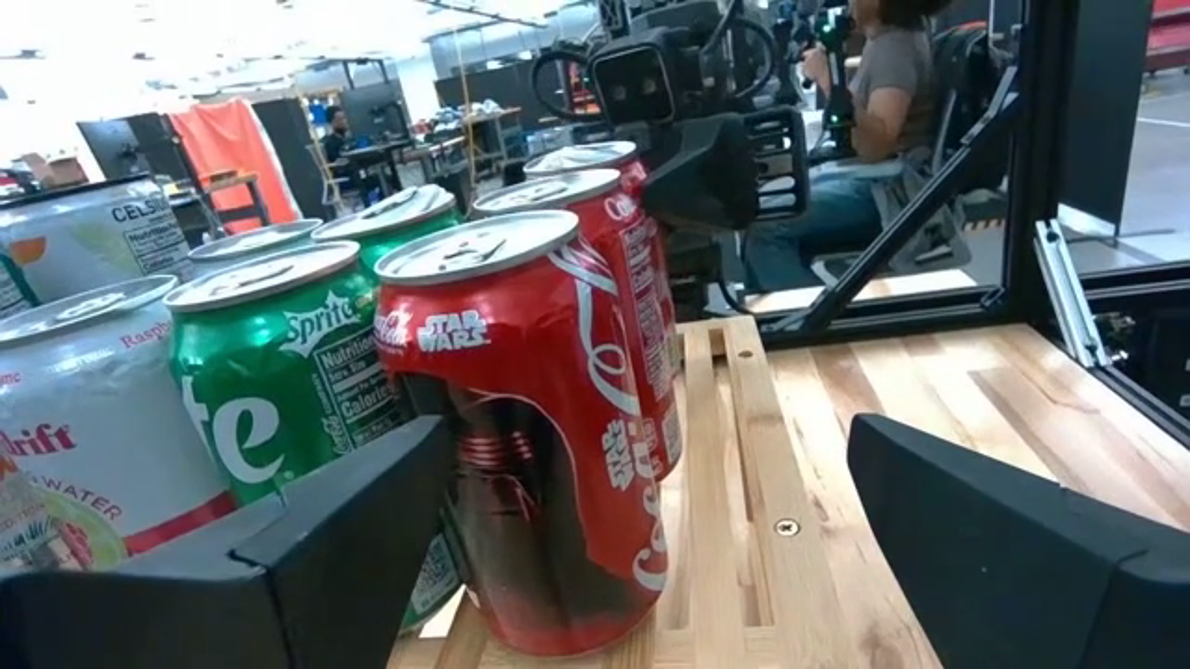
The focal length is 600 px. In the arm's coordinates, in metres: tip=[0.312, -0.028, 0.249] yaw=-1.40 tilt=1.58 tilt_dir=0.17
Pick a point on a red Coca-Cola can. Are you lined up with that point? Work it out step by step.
Red Coca-Cola can: pixel (502, 342)
Spot straight below the gripper: below the picture
Gap right in the picture ≈ -0.029 m
Gap up in the picture ≈ 0.028 m
Picture right, in the arm's axes = (cos(yaw), sin(yaw)) = (cos(-1.40), sin(-1.40)) = (0.170, -0.985)
Picture up, in the arm's axes = (-sin(yaw), cos(yaw)) = (0.985, 0.170)
Move = gap right · picture right + gap up · picture up = -0.029 · (0.170, -0.985) + 0.028 · (0.985, 0.170) = (0.023, 0.033) m
Target = tip + move = (0.312, -0.028) + (0.023, 0.033) = (0.335, 0.005) m
Length of the move = √(0.023² + 0.033²) = 0.040 m
Lined up (within 0.02 m)? 0.040 ≥ 0.02, so no
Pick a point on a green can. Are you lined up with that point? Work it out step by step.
Green can: pixel (411, 214)
Spot straight below the gripper: below the picture
Gap right in the picture ≈ -0.071 m
Gap up in the picture ≈ 0.118 m
Picture right, in the arm's axes = (cos(yaw), sin(yaw)) = (cos(-1.40), sin(-1.40)) = (0.170, -0.985)
Picture up, in the arm's axes = (-sin(yaw), cos(yaw)) = (0.985, 0.170)
Move = gap right · picture right + gap up · picture up = -0.071 · (0.170, -0.985) + 0.118 · (0.985, 0.170) = (0.104, 0.090) m
Target = tip + move = (0.312, -0.028) + (0.104, 0.090) = (0.416, 0.062) m
Length of the move = √(0.104² + 0.090²) = 0.138 m
Lined up (within 0.02 m)? 0.138 ≥ 0.02, so no
